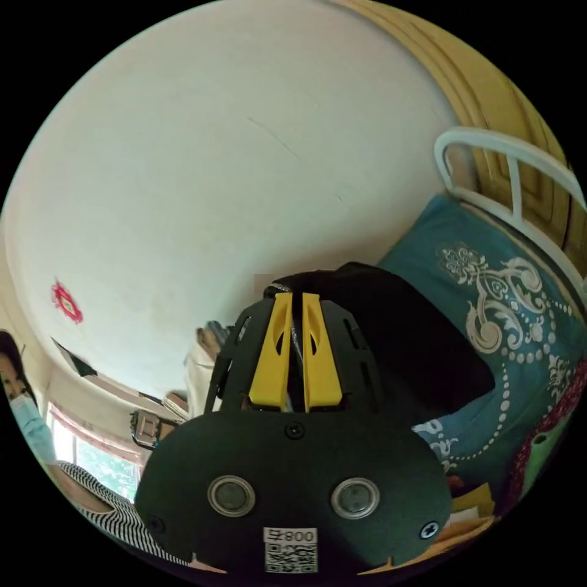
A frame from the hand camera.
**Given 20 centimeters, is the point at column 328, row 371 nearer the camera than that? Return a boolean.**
True

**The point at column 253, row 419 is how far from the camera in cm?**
4.7

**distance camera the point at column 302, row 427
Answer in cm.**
4.6

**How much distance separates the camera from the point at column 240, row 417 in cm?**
4.7

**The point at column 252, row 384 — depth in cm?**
6.4

